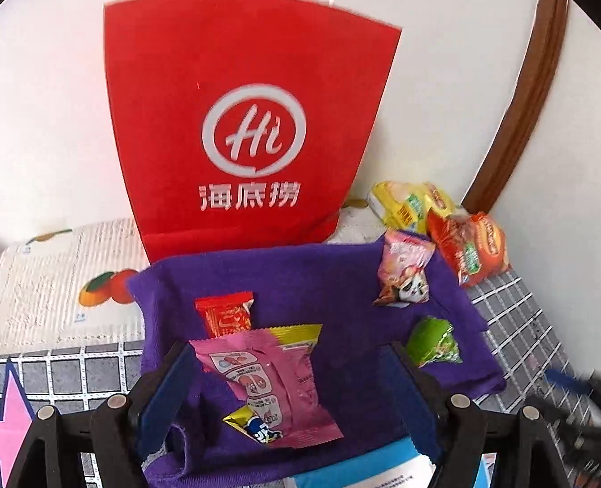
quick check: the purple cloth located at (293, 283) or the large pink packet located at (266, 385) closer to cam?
large pink packet

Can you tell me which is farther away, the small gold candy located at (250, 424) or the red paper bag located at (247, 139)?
red paper bag

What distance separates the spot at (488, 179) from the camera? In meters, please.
0.542

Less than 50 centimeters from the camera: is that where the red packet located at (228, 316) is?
yes

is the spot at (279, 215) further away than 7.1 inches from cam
yes

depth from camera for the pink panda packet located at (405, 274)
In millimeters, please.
292

